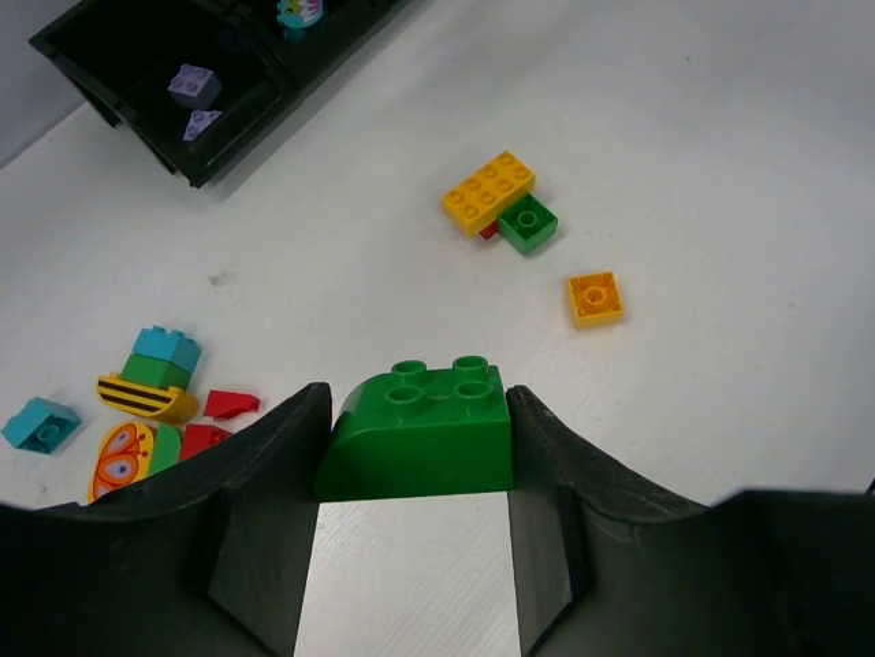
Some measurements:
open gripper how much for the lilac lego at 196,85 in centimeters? Approximately 3.8 cm.
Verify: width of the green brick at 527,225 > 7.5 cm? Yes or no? No.
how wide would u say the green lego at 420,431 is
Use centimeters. Approximately 4.0 cm.
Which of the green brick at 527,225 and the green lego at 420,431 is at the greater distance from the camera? The green brick.
